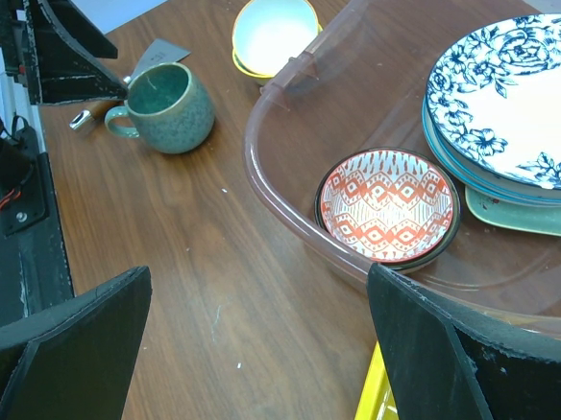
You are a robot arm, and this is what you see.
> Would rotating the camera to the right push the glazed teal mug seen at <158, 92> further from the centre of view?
yes
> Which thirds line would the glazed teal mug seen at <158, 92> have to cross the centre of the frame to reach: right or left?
right
